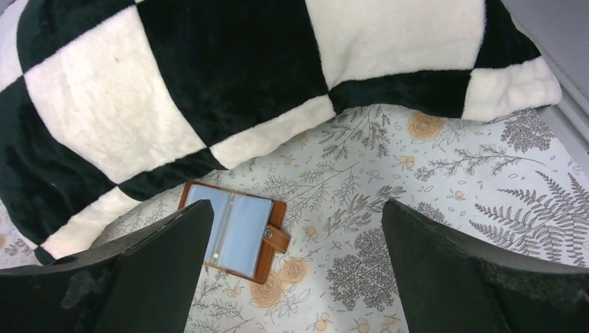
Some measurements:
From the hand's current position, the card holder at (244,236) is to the left.
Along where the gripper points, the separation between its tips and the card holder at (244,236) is 97 mm.
